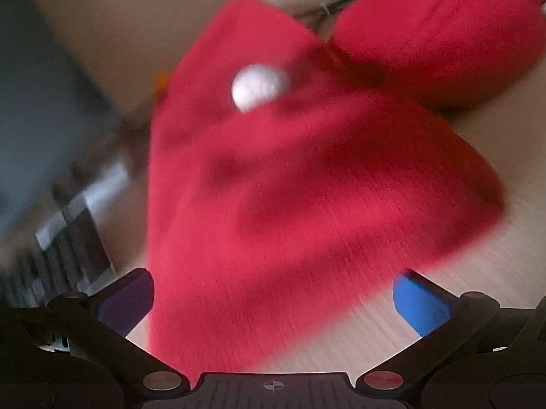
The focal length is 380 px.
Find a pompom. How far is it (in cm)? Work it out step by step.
Position in the image: (258, 86)
Edge pixels: (231, 96), (284, 72)
Span in pixels = sqrt((284 - 231)^2 + (96 - 72)^2) = 58 px
Actual span: about 4.1 cm
Depth = focal length * actual span / span in pixels = 380 * 4.1 / 58 = 26.9 cm
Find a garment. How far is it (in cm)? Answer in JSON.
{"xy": [301, 191], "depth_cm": 14.5}
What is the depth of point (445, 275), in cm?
15.8
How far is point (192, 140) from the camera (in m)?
0.27
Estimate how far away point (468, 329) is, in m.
0.07
